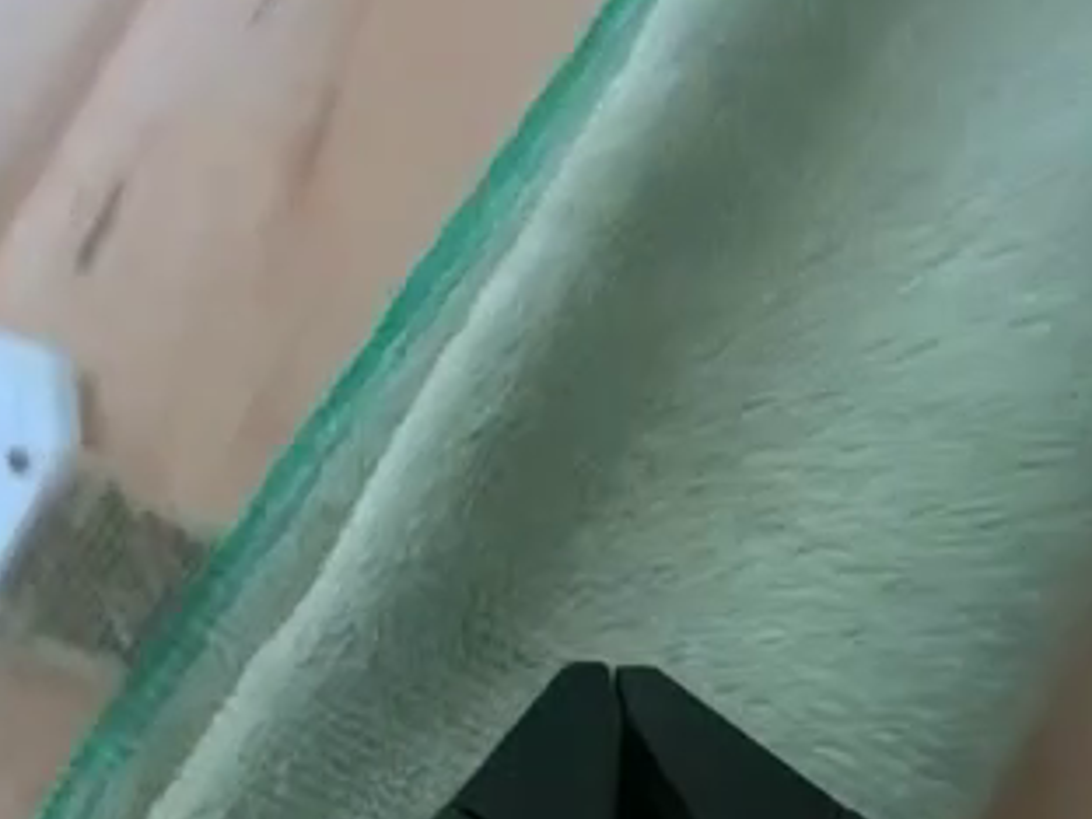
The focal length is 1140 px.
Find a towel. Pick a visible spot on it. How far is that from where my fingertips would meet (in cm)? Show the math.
Where the fingertips would meet: pixel (631, 723), depth ≈ 11.0 cm
Towel: pixel (740, 432), depth ≈ 13.6 cm
Ahead = object depth − fingertip depth = 13.6 − 11.0 = 2.6 cm
Right of the fingertips ≈ 1.6 cm
Down from the fingertips ≈ -3.0 cm
Total distance = √(ahead² + right² + down²) = √(2.6² + 1.6² + (-3.0)²) = 4.3 cm
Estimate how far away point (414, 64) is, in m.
0.15
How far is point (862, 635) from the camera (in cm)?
13.0
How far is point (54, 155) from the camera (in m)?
0.15
